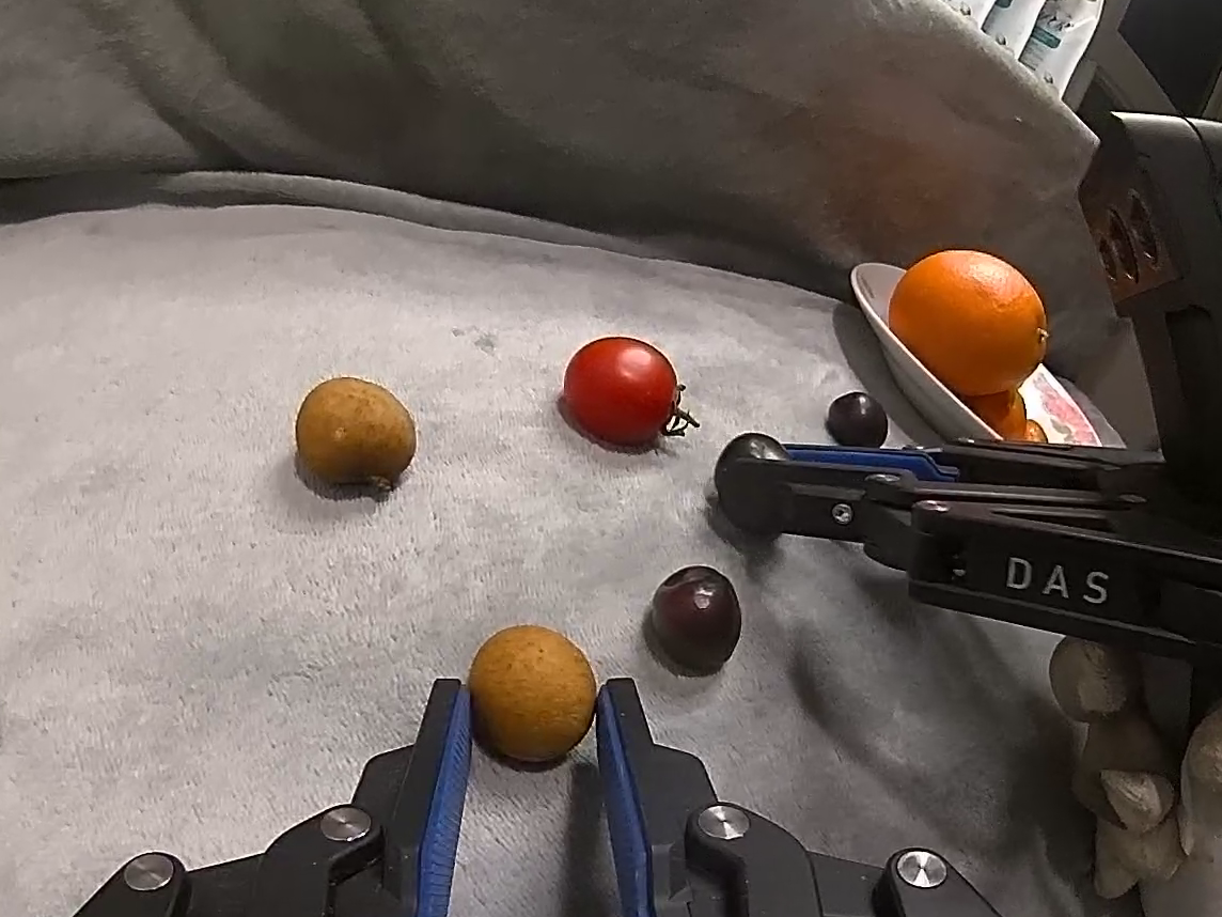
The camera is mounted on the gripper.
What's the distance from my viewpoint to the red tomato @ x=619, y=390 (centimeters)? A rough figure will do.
That's 18 centimeters.

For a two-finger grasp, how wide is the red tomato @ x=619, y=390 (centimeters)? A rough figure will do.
Maybe 4 centimeters.

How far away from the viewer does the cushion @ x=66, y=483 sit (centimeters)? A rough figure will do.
I'd say 13 centimeters.

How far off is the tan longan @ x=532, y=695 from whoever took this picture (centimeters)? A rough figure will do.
Somewhere near 12 centimeters.

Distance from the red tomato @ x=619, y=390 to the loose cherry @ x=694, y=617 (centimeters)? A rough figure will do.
Best guess: 7 centimeters.

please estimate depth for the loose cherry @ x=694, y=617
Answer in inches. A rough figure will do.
It's about 6 inches away.

